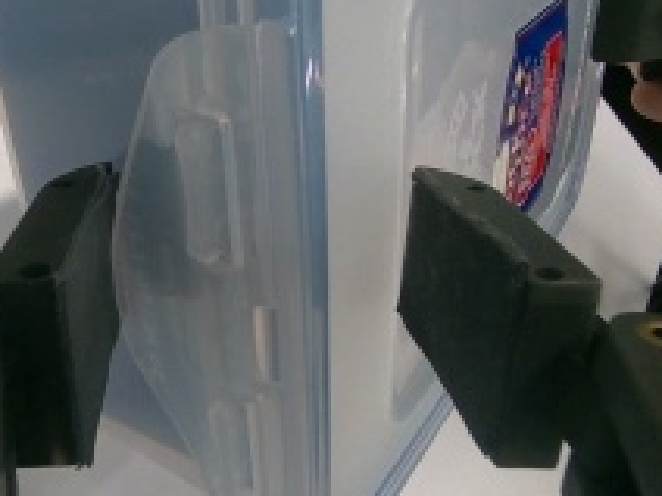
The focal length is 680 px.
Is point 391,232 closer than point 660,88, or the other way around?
point 391,232

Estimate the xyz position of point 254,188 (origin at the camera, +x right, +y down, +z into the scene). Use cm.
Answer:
(-1.0, -0.8, 9.0)

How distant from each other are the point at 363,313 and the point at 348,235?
0.61 inches

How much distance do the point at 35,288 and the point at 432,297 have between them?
5.6 centimetres

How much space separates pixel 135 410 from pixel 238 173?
0.245 feet

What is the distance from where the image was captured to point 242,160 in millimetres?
89

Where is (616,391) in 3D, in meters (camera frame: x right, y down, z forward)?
(0.028, 0.014, 0.072)

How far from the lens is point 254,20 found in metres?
0.08

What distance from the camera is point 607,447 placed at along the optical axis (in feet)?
0.25

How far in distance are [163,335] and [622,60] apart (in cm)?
17.1

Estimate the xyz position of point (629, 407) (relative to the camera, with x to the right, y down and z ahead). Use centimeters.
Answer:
(2.8, 1.5, 6.9)

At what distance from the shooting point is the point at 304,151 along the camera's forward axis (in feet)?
0.28

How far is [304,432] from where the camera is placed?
0.10m

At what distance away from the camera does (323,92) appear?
0.287ft

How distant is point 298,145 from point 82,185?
0.03 m

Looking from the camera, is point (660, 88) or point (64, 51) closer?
point (64, 51)

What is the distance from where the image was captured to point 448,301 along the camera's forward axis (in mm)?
97

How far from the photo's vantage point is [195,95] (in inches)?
3.47

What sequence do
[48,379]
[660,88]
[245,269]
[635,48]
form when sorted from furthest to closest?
[660,88] > [635,48] > [245,269] > [48,379]

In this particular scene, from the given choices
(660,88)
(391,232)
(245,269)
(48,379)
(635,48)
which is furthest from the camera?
(660,88)

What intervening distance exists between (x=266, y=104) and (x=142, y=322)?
4.6cm

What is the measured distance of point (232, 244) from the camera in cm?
9.4

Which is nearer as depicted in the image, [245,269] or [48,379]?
[48,379]
